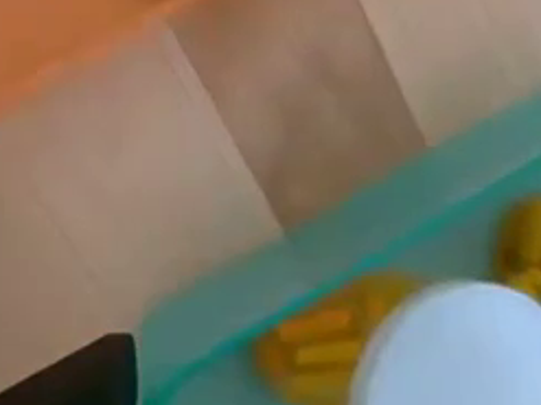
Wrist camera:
deeper of the surface at 298,117 and the surface at 125,346 = surface at 298,117
the surface at 7,248 z distance from camera (centimetres) = 16.0
farther of the surface at 443,322 and the surface at 93,79 = surface at 93,79
lens-to-surface at 266,145 distance (centimetres) = 18.4
